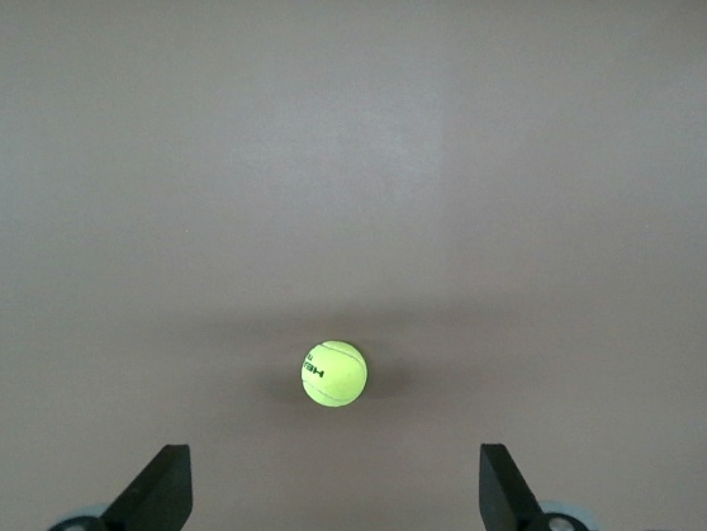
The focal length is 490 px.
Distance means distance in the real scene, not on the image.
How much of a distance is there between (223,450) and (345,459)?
135 mm

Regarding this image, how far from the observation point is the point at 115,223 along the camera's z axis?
0.520m

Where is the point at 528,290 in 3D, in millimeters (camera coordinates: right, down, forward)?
(189, 27, 523)

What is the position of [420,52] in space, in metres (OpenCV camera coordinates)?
(0.068, -0.218, 0.500)

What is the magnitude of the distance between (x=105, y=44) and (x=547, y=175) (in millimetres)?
474

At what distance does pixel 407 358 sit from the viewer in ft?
1.743

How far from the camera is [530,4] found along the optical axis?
49.4 cm

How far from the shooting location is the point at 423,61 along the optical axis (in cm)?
50.1

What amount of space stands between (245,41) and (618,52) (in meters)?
0.385

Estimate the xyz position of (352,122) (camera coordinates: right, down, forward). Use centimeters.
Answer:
(0.0, -14.8, 50.7)

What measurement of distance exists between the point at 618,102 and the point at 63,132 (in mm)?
577

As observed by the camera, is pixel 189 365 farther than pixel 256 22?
Yes

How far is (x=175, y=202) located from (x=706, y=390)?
616 millimetres

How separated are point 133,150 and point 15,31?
6.39 inches

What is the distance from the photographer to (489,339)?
52.8cm

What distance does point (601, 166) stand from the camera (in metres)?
0.509

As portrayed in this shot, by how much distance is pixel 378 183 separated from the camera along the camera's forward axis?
1.684 feet

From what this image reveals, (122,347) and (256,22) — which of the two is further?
(122,347)

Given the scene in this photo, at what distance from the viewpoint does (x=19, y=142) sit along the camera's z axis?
1.682ft

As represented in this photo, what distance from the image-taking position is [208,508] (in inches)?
21.65
